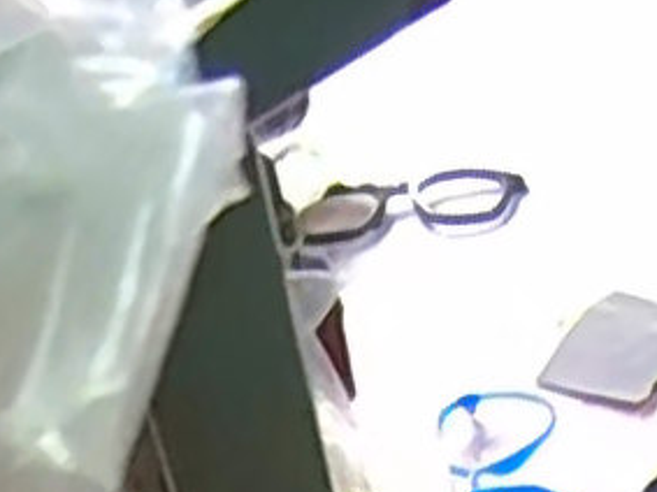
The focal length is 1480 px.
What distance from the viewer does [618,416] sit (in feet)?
2.133

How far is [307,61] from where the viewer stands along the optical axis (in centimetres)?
26.7

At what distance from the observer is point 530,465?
61.2 cm

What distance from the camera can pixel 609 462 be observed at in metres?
0.612

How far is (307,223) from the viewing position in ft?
2.706

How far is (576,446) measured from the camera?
0.621 metres

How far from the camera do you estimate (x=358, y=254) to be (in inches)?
32.62

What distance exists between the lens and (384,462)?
611mm
